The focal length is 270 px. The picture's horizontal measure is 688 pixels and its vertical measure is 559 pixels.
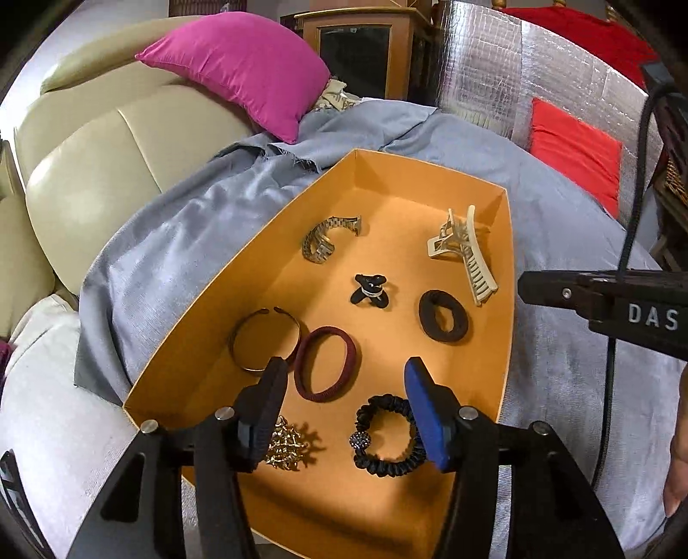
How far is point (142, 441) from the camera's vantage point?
5.6cm

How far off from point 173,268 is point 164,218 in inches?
5.25

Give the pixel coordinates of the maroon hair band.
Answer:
(325, 363)

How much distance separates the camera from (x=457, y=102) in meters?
0.76

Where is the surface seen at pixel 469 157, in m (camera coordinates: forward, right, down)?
(0.486, 0.282, -0.309)

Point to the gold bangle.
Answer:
[262,339]

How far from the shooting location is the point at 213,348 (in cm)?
19.2

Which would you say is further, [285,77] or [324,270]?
[285,77]

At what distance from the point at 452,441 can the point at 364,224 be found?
0.853 ft

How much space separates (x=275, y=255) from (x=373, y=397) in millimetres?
148

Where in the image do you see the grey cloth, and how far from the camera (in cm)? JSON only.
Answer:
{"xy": [567, 241], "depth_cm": 32.9}

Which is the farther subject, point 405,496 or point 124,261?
point 124,261

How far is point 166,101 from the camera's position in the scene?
303mm

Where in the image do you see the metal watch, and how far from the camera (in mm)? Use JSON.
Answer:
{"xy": [323, 241], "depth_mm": 257}

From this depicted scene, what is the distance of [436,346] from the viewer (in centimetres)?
19.7

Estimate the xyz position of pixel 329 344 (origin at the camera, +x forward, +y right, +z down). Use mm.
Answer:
(201, -11, 38)

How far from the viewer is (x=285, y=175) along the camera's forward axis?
39.6cm

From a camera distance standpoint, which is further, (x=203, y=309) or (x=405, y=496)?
(x=203, y=309)

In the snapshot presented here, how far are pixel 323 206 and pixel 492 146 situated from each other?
0.49 meters

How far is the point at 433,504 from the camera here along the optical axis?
0.410 ft

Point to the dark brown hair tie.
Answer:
(444, 316)

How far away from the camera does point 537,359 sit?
184 millimetres

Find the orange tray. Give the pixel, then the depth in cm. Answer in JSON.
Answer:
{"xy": [509, 275], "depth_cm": 17.6}
